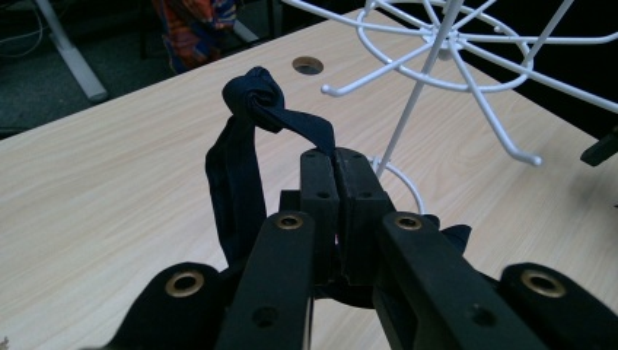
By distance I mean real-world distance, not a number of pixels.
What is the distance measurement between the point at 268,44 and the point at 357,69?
0.152 m

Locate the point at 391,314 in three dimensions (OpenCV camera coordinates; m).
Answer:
(0.019, 0.033, 0.074)

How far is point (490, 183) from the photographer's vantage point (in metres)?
0.398

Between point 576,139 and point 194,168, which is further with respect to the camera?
point 576,139

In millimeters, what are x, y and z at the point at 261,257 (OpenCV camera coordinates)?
(-10, 17, 65)

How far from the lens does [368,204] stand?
0.276 ft

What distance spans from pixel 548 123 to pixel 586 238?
0.204 meters

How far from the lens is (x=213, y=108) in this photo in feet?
1.359

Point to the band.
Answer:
(233, 181)

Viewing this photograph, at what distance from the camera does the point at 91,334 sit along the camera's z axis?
0.246 meters

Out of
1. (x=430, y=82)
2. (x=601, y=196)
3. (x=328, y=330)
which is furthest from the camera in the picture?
(x=601, y=196)

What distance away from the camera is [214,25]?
0.943 m

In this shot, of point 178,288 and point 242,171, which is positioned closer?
point 178,288

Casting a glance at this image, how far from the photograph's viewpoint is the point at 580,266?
34.2 centimetres

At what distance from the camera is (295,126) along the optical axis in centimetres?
11.4

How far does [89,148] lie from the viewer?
1.155 feet

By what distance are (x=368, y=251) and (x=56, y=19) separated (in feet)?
6.068

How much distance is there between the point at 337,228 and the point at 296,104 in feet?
1.196
